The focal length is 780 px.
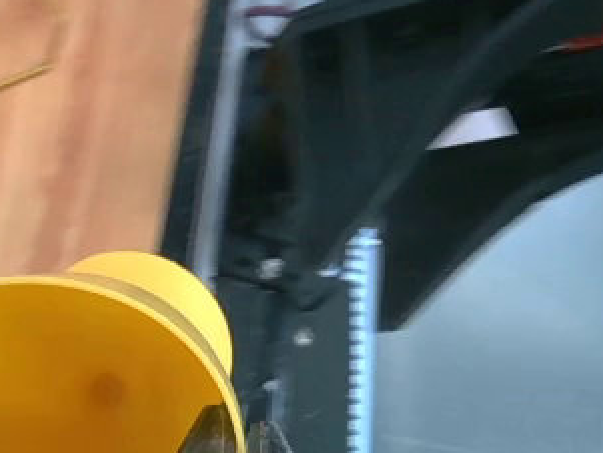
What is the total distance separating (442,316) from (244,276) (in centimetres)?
15.9

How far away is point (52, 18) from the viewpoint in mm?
550

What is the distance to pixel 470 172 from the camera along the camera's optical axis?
320mm

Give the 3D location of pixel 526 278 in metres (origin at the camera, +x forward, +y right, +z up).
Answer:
(0.638, 0.179, -0.043)

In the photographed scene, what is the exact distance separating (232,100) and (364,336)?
199 mm

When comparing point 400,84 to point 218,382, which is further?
point 400,84

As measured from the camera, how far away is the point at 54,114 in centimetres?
51.3

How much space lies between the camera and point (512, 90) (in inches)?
11.56

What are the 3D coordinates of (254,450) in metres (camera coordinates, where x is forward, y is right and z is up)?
(0.117, -0.007, -0.034)

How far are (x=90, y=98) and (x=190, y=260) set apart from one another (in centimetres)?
13.1

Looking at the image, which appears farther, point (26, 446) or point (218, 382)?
point (26, 446)

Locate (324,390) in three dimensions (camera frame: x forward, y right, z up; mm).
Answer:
(500, 15, -106)

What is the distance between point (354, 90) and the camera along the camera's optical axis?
0.27m

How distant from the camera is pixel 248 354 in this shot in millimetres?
490

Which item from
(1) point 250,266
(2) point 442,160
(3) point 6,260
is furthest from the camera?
(1) point 250,266

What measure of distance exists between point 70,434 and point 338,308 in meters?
0.38

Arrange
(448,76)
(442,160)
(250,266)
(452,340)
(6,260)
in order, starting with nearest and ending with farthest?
(448,76), (442,160), (6,260), (250,266), (452,340)

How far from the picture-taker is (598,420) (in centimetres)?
59.9

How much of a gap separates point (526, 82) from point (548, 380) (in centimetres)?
36.5

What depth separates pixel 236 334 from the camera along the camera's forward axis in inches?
19.45

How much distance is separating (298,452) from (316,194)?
10.07 inches

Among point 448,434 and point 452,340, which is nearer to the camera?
point 448,434

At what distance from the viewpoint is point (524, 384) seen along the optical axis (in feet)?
1.91
